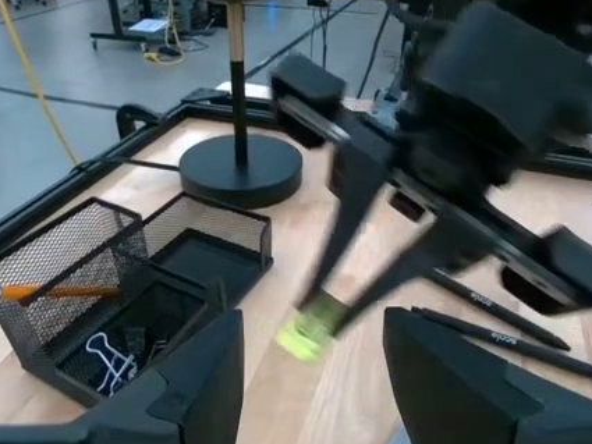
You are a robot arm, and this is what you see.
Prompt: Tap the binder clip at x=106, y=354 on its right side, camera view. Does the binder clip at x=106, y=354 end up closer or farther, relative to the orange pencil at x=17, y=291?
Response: closer

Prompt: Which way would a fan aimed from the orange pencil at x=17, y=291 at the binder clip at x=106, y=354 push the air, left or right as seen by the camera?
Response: right

